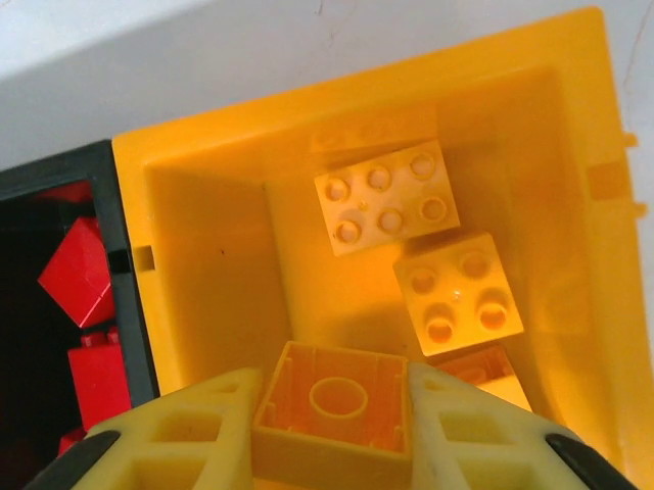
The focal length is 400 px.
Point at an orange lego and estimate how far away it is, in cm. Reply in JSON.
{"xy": [393, 196], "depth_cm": 14.5}
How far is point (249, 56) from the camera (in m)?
0.18
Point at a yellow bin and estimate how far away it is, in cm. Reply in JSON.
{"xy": [241, 276], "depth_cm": 14.6}
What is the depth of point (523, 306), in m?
0.14
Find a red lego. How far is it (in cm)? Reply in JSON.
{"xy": [76, 278], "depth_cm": 17.3}
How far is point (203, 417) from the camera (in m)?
0.07
